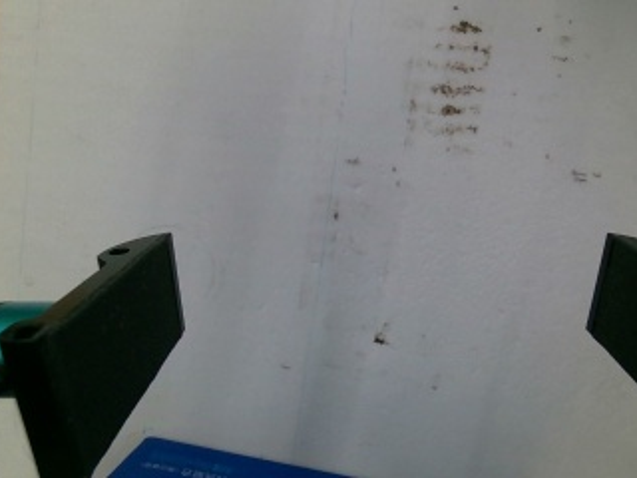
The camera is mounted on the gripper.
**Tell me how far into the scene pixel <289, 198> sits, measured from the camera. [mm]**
249 mm

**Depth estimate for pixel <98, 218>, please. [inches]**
10.3 in

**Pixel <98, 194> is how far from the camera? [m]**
0.262 m

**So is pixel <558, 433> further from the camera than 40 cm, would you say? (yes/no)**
no

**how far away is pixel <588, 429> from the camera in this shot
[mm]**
240 mm

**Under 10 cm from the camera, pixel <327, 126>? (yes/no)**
no

